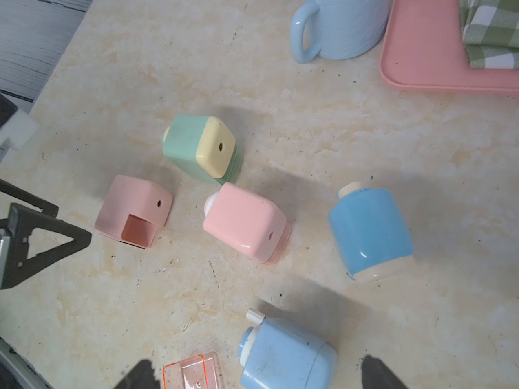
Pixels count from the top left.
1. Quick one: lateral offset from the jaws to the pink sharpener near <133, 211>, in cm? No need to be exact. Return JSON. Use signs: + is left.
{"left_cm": 16}
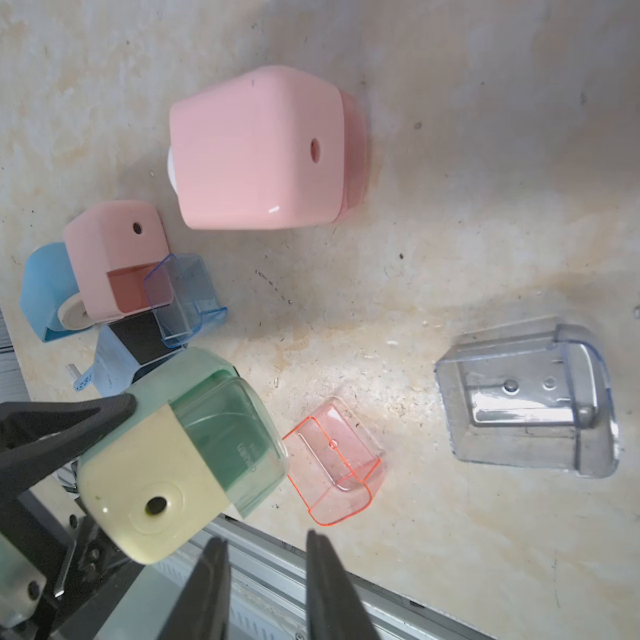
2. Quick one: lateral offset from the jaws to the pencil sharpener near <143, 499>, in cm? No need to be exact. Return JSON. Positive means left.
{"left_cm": 5}
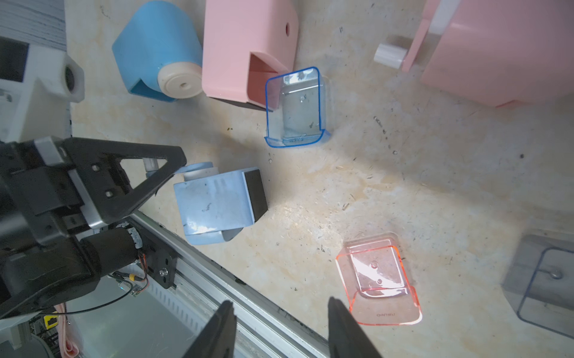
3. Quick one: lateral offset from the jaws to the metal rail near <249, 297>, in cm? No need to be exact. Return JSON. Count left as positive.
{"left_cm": 5}
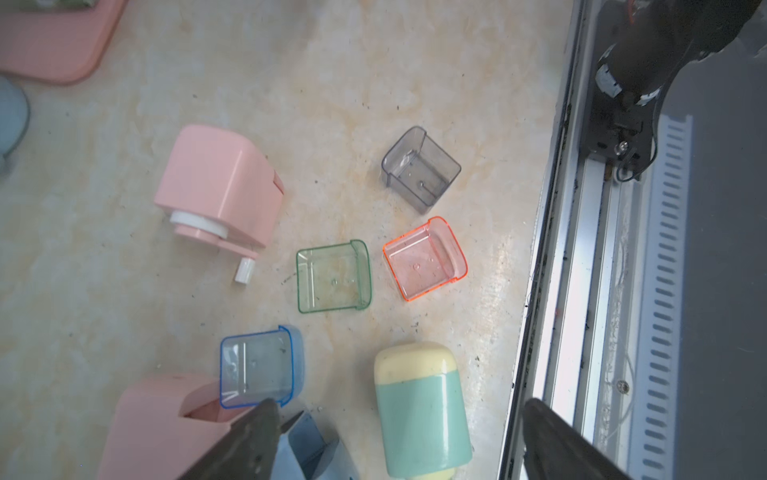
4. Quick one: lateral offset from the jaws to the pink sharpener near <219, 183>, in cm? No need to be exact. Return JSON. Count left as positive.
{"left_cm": 12}
